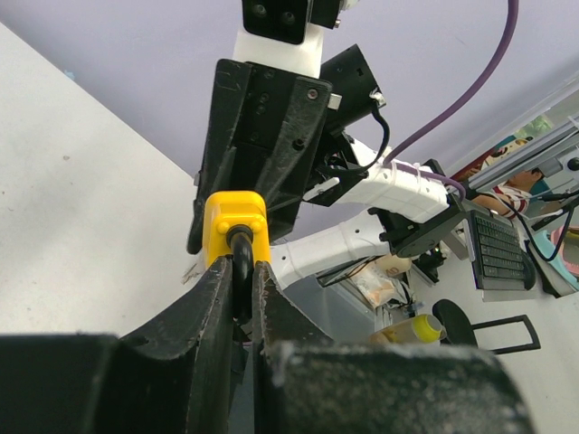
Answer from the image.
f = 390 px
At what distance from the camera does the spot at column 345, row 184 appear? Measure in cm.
I'd estimate 39.8 centimeters.

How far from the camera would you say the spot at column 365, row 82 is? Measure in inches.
Its depth is about 12.2 inches.

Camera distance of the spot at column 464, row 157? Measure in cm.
87.6 centimeters.

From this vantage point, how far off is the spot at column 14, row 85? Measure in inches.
The spot at column 14, row 85 sits about 25.4 inches away.

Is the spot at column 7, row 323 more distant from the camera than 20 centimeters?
Yes

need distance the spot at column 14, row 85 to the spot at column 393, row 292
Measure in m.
Just about 1.002 meters.

